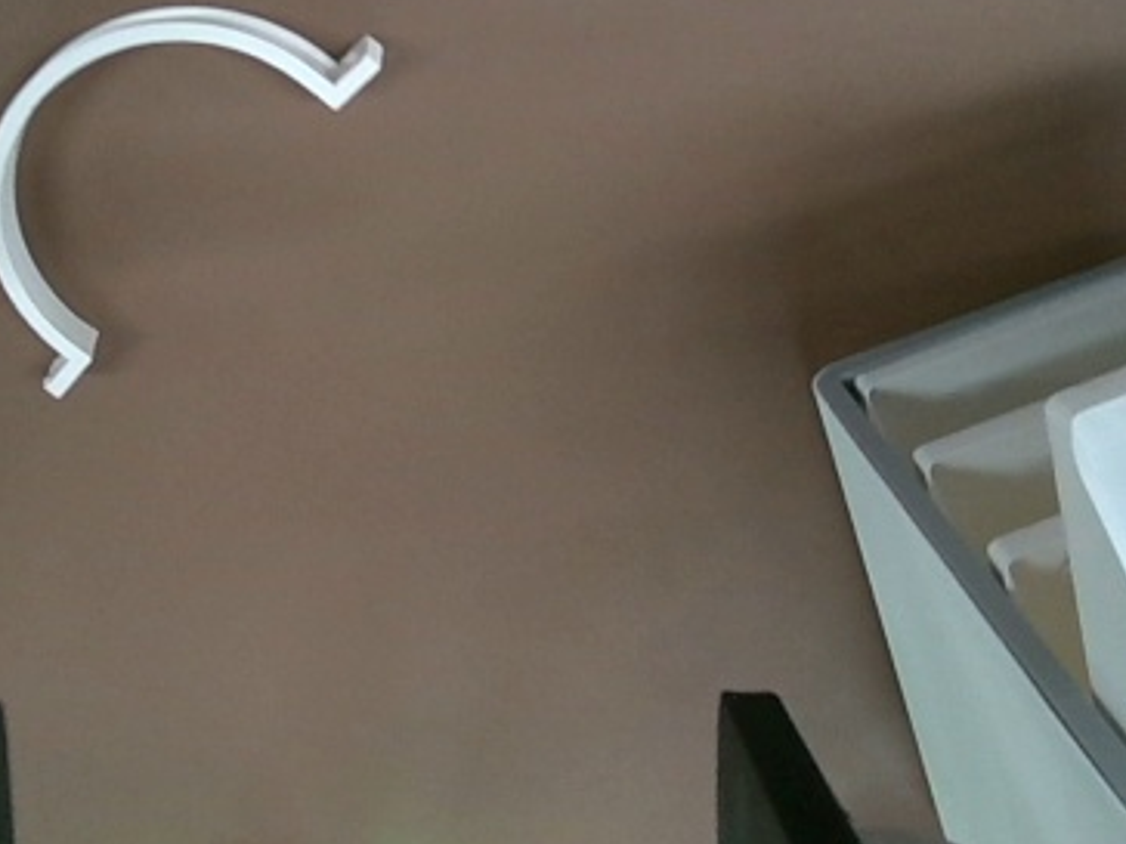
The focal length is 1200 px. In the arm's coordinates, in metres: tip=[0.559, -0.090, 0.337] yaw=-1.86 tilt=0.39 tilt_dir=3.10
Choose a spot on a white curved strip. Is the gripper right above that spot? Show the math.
White curved strip: at (329, 75)
Going straight down, the gripper lands at: (327, 43)
Gap right in the picture ≈ 0.000 m
Gap up in the picture ≈ -0.009 m
Picture right, in the arm's axes = (cos(yaw), sin(yaw)) = (cos(-1.86), sin(-1.86)) = (-0.285, -0.958)
Picture up, in the arm's axes = (-sin(yaw), cos(yaw)) = (0.958, -0.285)
Move = gap right · picture right + gap up · picture up = 0.000 · (-0.285, -0.958) + (-0.009) · (0.958, -0.285) = (-0.009, 0.003) m
Target = tip + move = (0.559, -0.090) + (-0.009, 0.003) = (0.550, -0.087) m
Distance to move = √((-0.009)² + 0.003²) = 0.009 m
Lined up (within 0.02 m)? 0.009 < 0.02, so yes
